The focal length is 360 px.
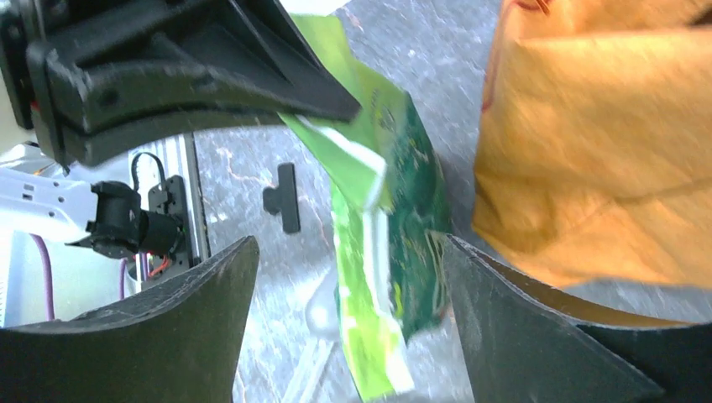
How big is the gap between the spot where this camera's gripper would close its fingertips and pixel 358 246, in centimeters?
7.0

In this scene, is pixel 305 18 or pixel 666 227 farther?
pixel 666 227

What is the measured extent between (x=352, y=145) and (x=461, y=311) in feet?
0.295

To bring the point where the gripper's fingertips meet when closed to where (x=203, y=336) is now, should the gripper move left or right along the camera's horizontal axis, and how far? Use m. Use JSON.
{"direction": "left", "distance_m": 0.037}

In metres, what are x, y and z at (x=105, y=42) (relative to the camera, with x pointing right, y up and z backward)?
(-0.077, 0.049, -0.110)

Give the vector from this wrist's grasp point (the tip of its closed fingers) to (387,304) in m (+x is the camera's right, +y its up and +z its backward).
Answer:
(0.022, -0.043, -0.066)

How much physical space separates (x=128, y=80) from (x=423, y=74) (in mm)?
413

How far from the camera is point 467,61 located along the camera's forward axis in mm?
451

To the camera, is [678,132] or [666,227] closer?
[678,132]

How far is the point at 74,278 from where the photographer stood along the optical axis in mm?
632

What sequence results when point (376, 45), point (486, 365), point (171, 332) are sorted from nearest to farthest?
point (171, 332)
point (486, 365)
point (376, 45)

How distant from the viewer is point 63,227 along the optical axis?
15.60 inches

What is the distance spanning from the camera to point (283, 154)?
1.725 feet

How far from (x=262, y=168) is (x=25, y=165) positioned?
20.98 inches

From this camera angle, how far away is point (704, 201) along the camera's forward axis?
189 millimetres

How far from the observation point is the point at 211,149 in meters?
0.585

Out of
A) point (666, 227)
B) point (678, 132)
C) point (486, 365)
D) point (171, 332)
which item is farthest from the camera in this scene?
point (666, 227)

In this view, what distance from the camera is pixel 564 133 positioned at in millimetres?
218

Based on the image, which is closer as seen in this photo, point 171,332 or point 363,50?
point 171,332

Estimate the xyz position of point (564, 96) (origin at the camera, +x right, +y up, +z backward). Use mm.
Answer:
(115, 58, -196)

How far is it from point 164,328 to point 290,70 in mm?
131

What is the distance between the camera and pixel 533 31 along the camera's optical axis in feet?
0.714

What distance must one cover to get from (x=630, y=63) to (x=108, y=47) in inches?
8.08

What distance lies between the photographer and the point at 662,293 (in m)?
0.318

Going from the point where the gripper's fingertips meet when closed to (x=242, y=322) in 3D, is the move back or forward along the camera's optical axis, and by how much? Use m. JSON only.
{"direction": "back", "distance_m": 0.024}

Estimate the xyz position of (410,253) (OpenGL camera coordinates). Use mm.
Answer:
(41, -38, -269)
